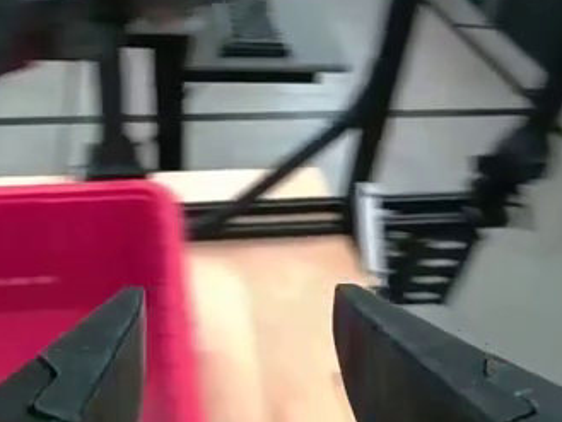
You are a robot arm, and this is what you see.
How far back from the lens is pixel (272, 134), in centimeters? Approximately 281.8 cm.
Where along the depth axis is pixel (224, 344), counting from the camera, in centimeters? Roughly 72.5 cm.
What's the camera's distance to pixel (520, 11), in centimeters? Pixel (520, 11) sits about 368.9 cm away.
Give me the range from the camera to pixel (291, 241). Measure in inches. Around 35.2 in.
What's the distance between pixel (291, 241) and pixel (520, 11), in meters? About 3.399 m.
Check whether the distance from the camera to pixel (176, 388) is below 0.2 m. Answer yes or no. No
